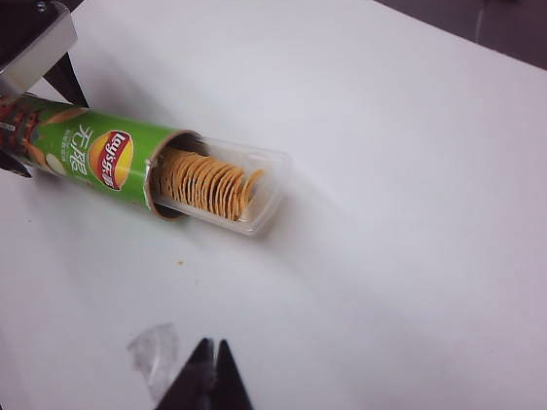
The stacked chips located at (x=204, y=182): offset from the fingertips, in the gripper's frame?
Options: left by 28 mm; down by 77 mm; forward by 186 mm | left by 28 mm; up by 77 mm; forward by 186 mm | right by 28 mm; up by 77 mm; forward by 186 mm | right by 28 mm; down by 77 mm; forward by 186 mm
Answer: left by 28 mm; down by 77 mm; forward by 186 mm
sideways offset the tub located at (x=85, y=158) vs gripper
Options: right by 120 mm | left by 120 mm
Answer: left by 120 mm
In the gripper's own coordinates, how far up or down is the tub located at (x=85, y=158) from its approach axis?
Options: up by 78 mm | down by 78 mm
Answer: down by 78 mm
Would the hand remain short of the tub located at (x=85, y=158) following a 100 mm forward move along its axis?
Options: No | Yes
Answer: Yes
